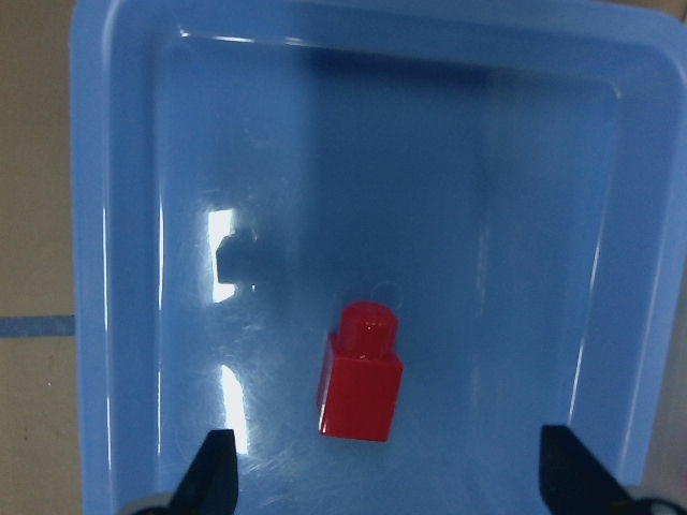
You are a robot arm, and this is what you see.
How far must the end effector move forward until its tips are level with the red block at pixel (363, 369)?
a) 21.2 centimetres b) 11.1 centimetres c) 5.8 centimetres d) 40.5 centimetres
c)

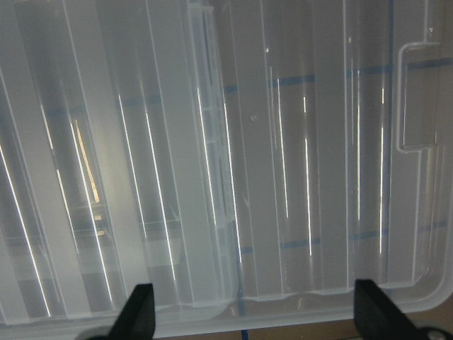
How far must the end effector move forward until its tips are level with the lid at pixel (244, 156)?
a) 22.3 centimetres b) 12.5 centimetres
b)

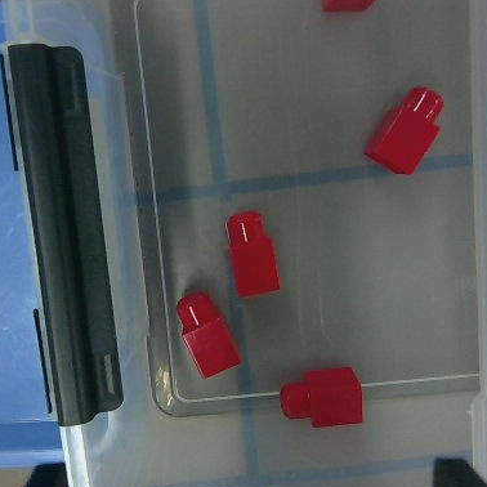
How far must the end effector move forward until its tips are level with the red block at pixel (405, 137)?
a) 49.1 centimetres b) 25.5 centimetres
b)

